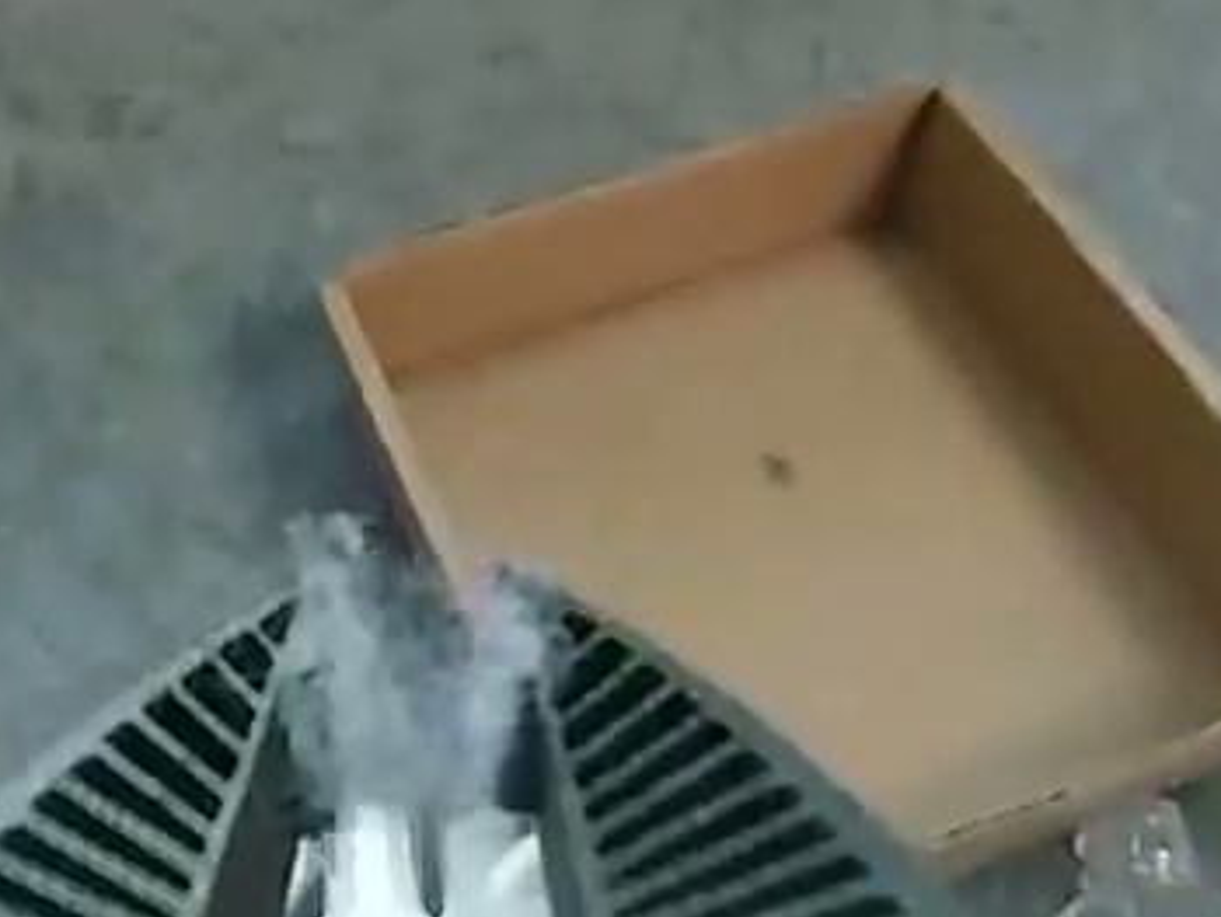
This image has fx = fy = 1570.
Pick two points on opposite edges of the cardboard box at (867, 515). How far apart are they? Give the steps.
True size ≈ 15.7 cm
Edge pixels: (600, 190), (1105, 804)
Size in the image = √((1105 - 600)² + (804 - 190)²) = 795 px
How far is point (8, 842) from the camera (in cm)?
9.9
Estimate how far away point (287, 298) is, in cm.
38.1
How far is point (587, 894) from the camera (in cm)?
9.5
